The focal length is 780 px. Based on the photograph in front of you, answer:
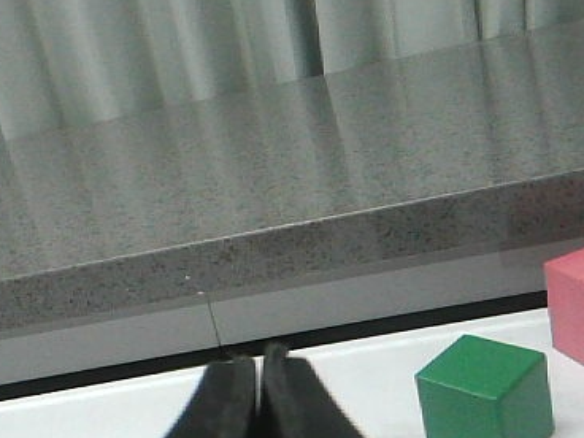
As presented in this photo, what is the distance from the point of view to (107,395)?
56.4 centimetres

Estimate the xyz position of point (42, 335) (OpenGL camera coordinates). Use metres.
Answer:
(-0.189, -0.088, -0.580)

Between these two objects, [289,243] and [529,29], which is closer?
[289,243]

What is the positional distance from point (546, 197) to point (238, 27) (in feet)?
2.392

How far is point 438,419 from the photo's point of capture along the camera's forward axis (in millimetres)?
420

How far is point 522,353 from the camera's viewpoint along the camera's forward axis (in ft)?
1.365

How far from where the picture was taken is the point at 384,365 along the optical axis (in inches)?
20.85

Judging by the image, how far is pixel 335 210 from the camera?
0.544 m

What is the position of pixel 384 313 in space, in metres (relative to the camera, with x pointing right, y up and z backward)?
(0.068, -0.069, -0.575)

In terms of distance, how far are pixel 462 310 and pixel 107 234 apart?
276mm

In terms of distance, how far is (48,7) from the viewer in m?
1.140

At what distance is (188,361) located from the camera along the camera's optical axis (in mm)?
591

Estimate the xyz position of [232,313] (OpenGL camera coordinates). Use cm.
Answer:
(-4.4, -7.0, -57.4)

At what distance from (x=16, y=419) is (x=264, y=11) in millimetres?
741

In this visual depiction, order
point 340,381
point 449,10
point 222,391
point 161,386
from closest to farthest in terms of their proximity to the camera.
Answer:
point 222,391, point 340,381, point 161,386, point 449,10

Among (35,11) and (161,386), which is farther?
(35,11)

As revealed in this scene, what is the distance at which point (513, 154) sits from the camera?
57.9 cm

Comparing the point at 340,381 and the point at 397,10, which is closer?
the point at 340,381

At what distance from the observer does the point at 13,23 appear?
3.757 feet

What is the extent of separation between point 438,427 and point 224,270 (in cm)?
19.5

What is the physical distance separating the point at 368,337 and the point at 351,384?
66mm

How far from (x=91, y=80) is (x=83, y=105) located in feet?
0.167

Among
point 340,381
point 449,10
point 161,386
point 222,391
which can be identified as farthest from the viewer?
point 449,10
